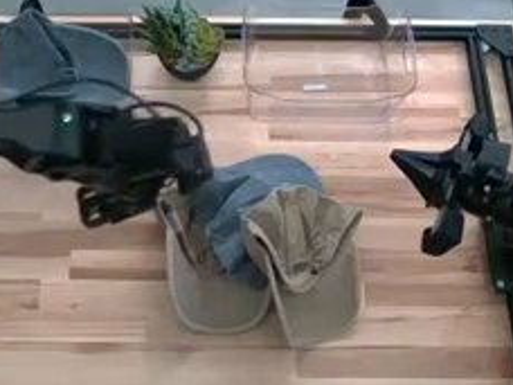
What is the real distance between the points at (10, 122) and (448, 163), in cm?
52.5
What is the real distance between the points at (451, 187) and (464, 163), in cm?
3.6
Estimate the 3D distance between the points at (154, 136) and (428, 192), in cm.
37.8
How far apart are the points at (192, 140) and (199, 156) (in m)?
0.022
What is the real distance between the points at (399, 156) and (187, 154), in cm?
28.8
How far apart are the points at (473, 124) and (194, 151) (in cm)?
35.6
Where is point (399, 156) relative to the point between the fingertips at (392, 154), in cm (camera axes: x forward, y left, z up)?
-0.9, -0.6, -0.3
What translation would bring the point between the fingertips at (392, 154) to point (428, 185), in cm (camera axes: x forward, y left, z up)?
-0.8, -4.3, -3.9
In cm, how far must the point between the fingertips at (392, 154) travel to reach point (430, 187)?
6.2
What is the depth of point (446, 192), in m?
0.862
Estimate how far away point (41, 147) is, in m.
0.703
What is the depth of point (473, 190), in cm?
84.8
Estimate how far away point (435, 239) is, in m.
0.836
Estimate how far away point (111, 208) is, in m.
0.891
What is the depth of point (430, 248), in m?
0.855
